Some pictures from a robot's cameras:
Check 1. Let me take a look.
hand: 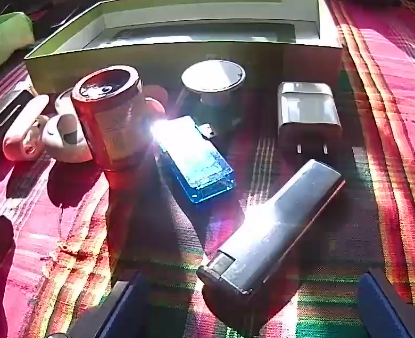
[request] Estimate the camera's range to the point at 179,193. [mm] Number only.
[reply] 156
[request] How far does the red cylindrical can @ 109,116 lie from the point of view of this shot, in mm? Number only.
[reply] 126
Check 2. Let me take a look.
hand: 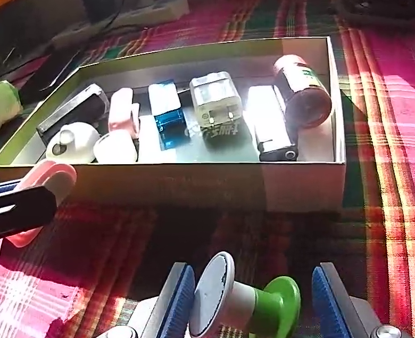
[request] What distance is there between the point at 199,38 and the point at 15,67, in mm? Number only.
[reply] 439
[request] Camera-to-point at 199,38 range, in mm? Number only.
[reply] 379
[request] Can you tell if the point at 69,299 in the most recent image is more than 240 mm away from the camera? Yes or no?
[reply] No
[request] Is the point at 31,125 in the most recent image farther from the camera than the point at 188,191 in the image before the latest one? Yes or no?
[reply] Yes
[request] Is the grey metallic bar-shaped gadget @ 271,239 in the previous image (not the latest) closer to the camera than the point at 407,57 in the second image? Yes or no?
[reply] Yes
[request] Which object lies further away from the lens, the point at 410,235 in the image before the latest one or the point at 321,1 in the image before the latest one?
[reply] point at 321,1 in the image before the latest one
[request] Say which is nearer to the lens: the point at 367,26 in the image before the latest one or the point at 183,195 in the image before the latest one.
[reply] point at 183,195 in the image before the latest one
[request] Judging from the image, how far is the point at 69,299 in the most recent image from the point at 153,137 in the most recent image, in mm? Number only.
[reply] 129
